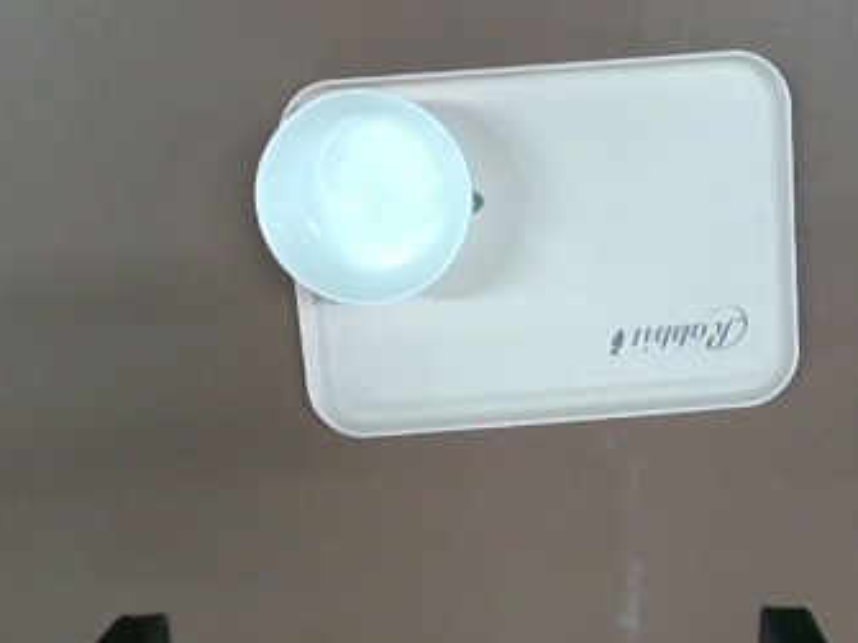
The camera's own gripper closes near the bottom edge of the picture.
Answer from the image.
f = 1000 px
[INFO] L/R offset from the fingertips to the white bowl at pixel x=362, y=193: 9 cm to the left
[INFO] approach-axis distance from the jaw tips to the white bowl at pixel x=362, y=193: 43 cm
